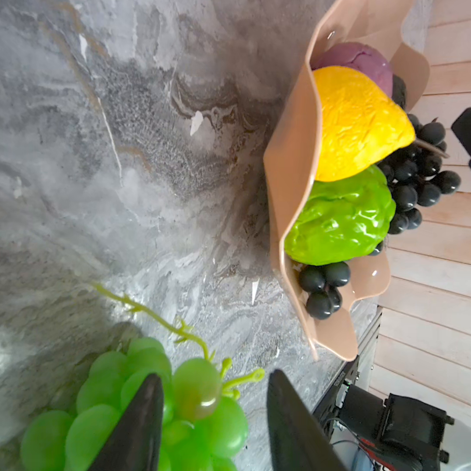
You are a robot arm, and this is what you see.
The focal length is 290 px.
Which side of the lemon is its far side from the gripper, left or right, as the camera sees it?
1. left
2. right
Answer: 2.
Which side of centre, left or right, is the only one the lemon is present in?
1. left
2. right
Answer: 2.
